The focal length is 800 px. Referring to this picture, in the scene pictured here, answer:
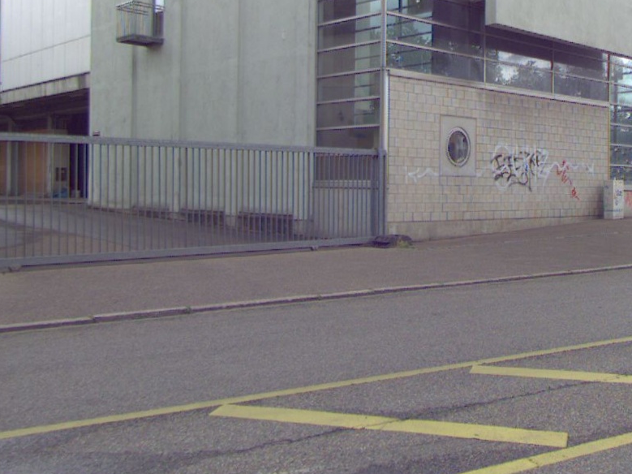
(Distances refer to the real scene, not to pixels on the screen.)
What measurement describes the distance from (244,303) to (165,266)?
9.86 ft

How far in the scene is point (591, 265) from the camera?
12970 millimetres

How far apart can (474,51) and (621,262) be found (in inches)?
309

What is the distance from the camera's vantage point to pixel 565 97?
21936 millimetres

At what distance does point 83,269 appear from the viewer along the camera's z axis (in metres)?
12.0

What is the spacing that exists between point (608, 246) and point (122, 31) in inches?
614

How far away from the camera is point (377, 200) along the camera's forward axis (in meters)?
17.2

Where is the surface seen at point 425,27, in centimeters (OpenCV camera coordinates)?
(276, -506, 1960)

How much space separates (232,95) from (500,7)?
7.40 metres

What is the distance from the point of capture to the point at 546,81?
69.8 ft

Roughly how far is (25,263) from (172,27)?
1264 cm

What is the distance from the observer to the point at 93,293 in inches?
398

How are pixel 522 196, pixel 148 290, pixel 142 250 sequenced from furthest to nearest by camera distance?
pixel 522 196 > pixel 142 250 > pixel 148 290

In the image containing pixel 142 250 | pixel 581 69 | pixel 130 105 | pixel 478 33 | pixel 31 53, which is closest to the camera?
pixel 142 250

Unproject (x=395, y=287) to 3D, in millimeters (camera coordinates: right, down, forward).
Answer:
(1097, 657, 10862)

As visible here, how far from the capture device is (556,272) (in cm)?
1198

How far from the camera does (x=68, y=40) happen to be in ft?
108

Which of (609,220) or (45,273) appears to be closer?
(45,273)

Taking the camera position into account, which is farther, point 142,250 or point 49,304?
point 142,250

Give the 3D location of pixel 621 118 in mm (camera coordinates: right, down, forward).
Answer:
(9557, -3557, 24074)

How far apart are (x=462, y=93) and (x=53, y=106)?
87.6ft

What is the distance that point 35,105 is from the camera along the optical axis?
41400 millimetres

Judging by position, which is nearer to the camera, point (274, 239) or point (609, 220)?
point (274, 239)
